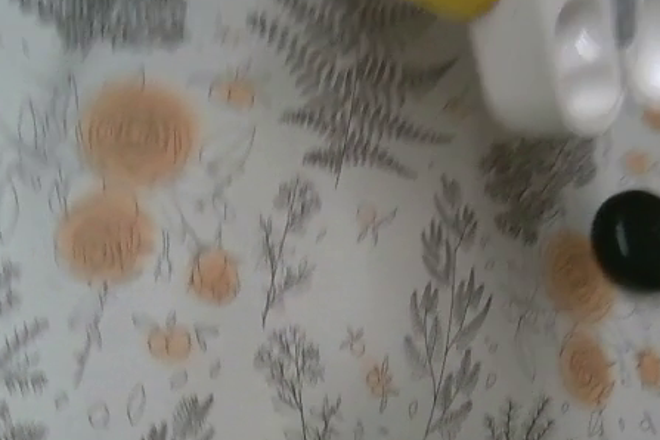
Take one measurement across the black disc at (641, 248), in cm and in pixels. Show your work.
Real size: about 4.6 cm
Opposite edges: (641, 191), (641, 291)
Size in pixels = 291 - 191 = 100 px
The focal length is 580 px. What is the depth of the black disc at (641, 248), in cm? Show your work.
Distance from the camera = focal length * real size / size in pixels = 580 * 4.6 / 100 = 26.7 cm
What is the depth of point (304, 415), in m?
0.20
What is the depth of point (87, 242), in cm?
18.9
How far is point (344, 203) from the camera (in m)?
0.23
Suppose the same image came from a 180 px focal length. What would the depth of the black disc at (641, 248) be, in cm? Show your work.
Distance from the camera = focal length * real size / size in pixels = 180 * 4.6 / 100 = 8.3 cm
